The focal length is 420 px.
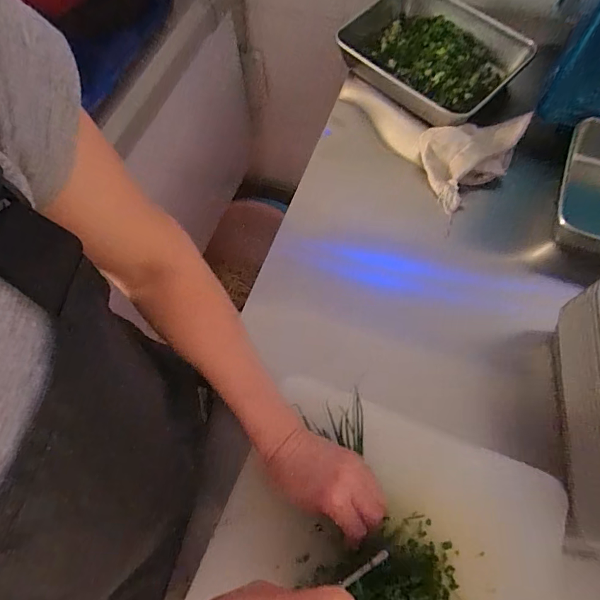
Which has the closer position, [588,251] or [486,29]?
[588,251]

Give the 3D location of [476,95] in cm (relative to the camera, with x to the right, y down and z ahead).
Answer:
(27.2, -31.5, 65.1)

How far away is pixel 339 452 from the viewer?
1.313 ft

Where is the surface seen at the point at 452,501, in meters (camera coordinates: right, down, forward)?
(0.154, 0.203, 0.425)

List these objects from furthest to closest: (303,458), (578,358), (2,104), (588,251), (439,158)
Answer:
1. (439,158)
2. (588,251)
3. (578,358)
4. (303,458)
5. (2,104)

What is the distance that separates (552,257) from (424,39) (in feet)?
1.315

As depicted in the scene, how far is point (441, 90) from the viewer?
0.642 m

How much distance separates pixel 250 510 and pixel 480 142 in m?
0.556

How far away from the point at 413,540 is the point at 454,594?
0.055m

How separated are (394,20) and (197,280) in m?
0.663

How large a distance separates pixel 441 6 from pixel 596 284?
1.741 feet

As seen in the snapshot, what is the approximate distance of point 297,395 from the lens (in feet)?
1.586

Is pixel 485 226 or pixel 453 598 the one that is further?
pixel 485 226

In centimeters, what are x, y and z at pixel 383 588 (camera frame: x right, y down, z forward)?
(7.6, 26.0, 38.0)

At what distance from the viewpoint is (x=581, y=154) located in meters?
0.599

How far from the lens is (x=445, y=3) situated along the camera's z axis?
68.3cm

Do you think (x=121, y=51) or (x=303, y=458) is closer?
(x=303, y=458)

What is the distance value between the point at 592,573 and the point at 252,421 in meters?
0.405

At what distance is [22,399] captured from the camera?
0.471ft

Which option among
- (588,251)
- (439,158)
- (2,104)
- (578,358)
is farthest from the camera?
(439,158)

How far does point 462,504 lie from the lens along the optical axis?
424mm

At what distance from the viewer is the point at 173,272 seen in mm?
331

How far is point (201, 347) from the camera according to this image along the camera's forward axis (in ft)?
1.220
